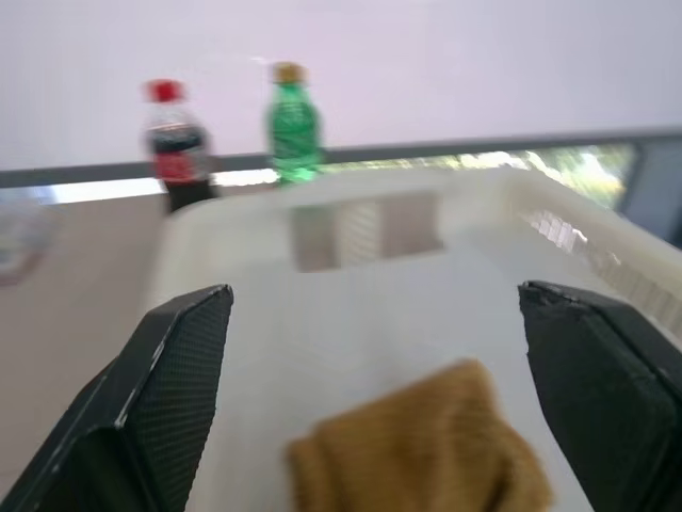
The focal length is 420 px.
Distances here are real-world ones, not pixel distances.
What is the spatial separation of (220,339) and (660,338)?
8.3 cm

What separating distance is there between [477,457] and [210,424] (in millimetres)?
131

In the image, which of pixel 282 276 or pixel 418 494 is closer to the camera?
pixel 418 494

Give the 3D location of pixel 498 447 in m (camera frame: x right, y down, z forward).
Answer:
(0.068, 0.080, 0.173)

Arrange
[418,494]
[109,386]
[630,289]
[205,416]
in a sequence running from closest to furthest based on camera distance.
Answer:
[109,386]
[205,416]
[418,494]
[630,289]

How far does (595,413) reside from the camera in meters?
0.070

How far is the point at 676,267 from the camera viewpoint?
0.216 meters

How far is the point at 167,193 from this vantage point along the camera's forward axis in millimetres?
428

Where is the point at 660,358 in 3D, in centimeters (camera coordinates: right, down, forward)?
(4.9, 1.6, 6.3)

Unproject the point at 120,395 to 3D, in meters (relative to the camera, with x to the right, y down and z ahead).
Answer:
(-0.031, 0.020, 0.060)

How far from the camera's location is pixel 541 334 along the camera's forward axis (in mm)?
89

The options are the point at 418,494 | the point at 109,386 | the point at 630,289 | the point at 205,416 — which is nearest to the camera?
the point at 109,386

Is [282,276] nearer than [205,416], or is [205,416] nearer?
[205,416]

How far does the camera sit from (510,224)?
0.336 m

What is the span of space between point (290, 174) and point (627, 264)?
1.135 ft

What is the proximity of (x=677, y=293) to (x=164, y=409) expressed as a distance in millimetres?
255

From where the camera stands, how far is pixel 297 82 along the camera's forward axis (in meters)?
0.450

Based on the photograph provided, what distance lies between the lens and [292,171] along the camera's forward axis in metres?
0.485

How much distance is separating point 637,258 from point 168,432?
0.870 ft

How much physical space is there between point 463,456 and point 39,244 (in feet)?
1.544

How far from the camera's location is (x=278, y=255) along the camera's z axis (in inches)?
11.48

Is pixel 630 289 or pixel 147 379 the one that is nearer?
pixel 147 379

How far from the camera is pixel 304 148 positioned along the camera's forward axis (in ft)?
1.530
